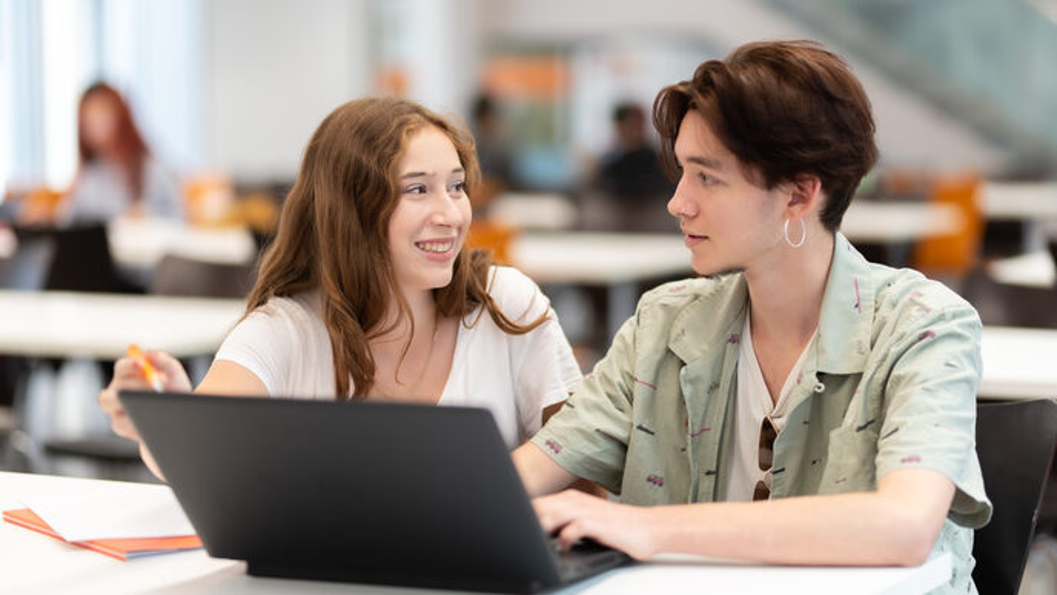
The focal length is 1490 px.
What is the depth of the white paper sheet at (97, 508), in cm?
181.7
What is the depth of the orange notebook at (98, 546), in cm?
167.4
